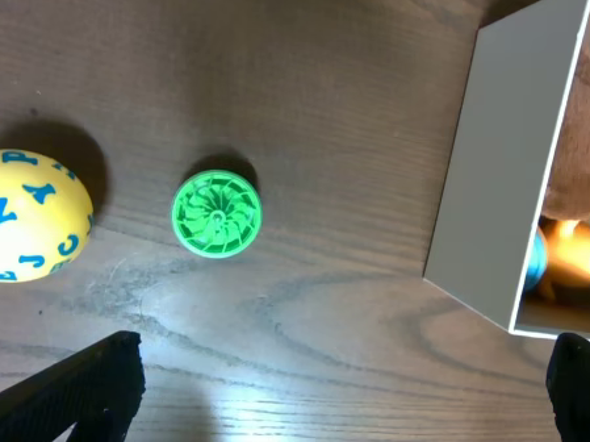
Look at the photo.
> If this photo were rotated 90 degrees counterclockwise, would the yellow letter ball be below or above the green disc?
Below.
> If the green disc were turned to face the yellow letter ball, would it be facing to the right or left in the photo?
Left.
